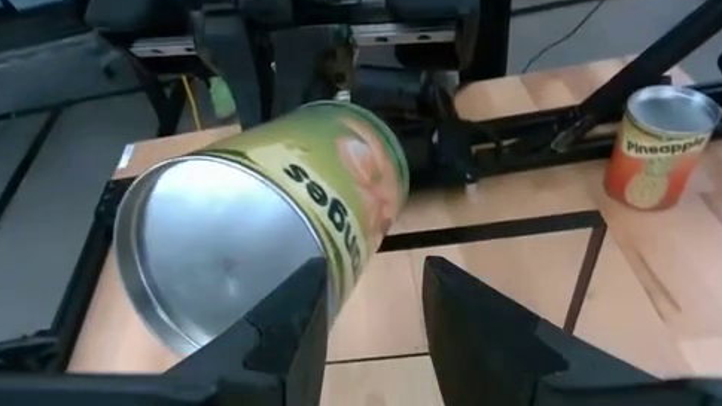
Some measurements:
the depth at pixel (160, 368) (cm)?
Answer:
Somewhere near 43.0 cm.
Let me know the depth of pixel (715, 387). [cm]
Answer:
About 3.7 cm from the camera.
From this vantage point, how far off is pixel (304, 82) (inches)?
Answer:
9.7 in.
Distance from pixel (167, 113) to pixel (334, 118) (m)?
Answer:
My estimate is 2.217 m.
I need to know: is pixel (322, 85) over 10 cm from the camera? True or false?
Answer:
True.
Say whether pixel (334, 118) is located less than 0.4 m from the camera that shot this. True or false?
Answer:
True.
